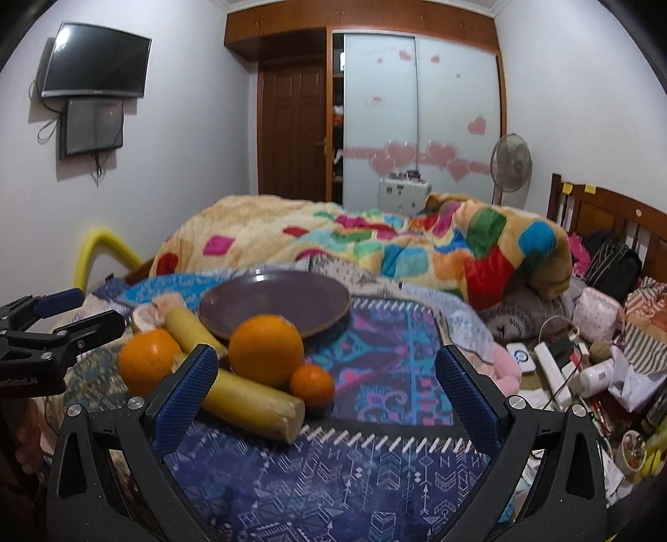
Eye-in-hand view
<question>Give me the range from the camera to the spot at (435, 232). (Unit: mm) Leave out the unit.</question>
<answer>875</answer>
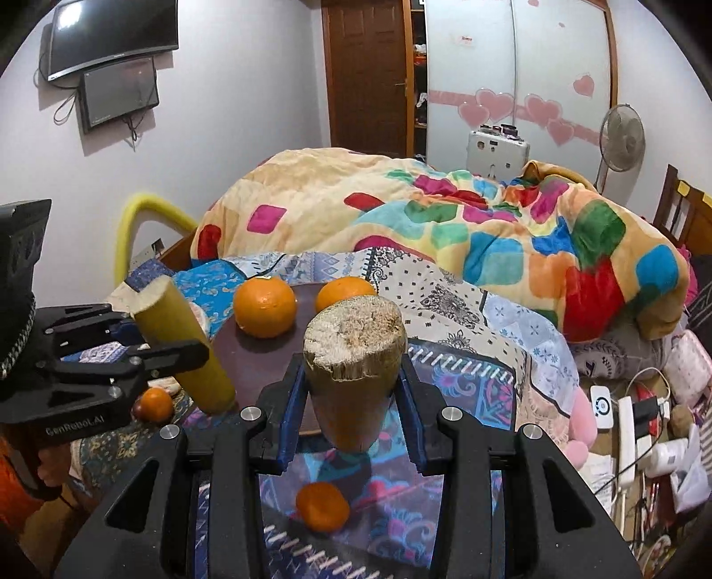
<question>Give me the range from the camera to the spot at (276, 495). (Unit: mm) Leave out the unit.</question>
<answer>158</answer>
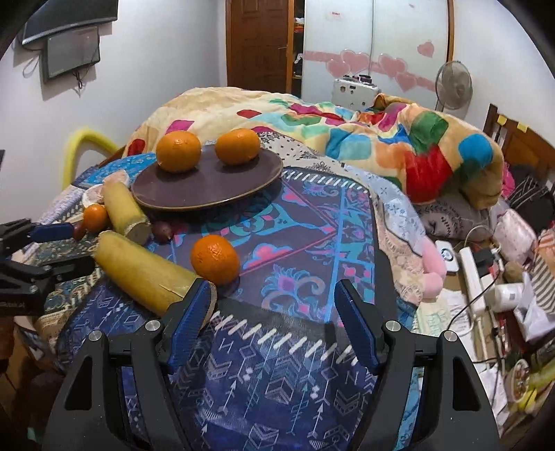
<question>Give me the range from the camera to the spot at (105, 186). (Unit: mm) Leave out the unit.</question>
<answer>231</answer>
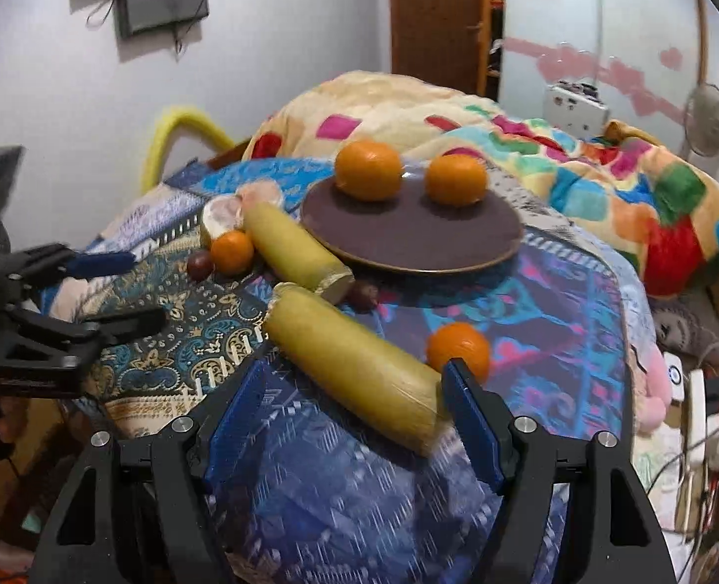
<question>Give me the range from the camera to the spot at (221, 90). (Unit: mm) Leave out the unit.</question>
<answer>1111</answer>
